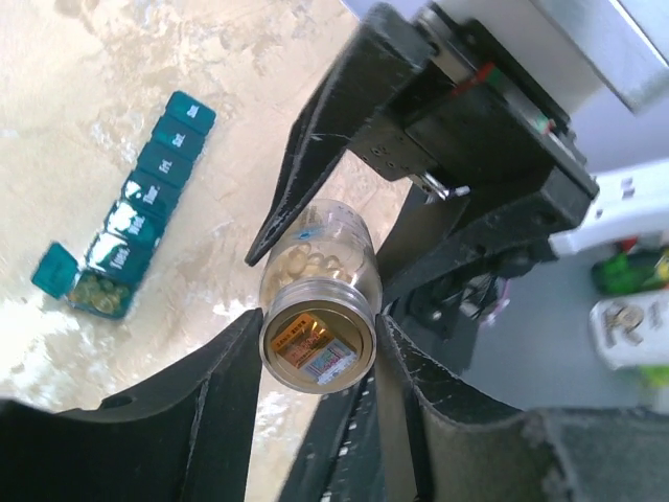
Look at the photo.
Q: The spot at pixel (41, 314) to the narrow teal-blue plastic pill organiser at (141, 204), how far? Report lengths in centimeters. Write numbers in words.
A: ten centimetres
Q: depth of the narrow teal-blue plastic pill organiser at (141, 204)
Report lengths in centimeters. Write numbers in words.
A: thirty-one centimetres
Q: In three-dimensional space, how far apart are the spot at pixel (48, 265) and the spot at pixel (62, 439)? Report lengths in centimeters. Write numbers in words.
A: twenty-six centimetres
